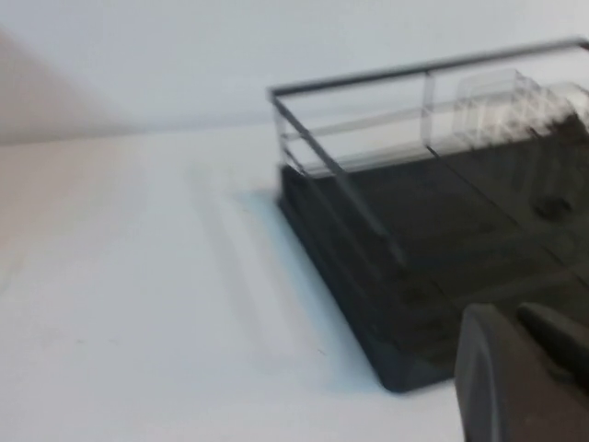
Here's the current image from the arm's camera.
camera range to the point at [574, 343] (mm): 98
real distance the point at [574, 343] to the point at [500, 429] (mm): 30
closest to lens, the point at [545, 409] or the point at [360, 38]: point at [545, 409]
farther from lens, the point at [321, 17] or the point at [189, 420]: point at [321, 17]
